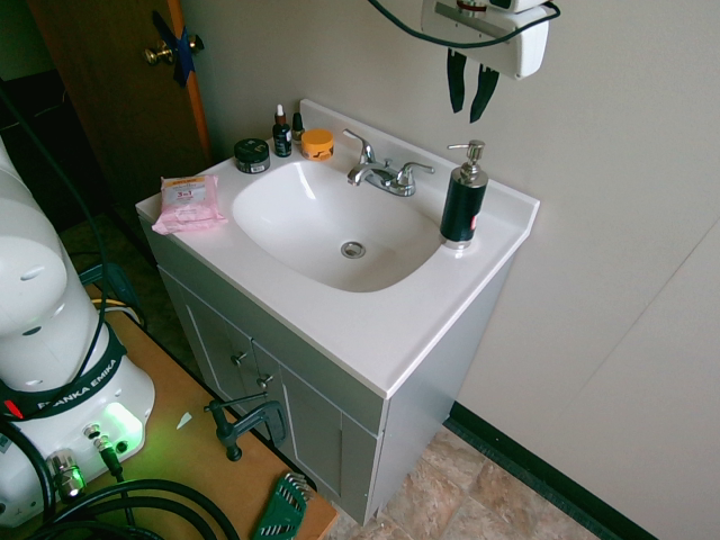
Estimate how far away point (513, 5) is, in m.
0.49
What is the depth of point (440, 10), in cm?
60.5
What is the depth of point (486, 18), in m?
0.55
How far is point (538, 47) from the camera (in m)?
0.53
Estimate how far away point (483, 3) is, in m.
0.54
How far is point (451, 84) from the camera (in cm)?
66.4
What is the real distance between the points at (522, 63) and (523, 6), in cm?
6.3
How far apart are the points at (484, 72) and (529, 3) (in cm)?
11.5
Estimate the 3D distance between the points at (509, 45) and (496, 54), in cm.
2.3
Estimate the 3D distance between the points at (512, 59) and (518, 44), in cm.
2.1
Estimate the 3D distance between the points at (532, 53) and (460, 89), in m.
0.15
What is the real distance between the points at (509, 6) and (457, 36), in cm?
11.2
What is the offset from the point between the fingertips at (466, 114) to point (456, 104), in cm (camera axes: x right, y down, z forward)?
-1.5, -1.6, 0.2
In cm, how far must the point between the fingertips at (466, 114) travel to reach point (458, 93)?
3.2
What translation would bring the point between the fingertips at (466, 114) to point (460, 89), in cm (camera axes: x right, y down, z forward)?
-1.2, -3.3, -1.3
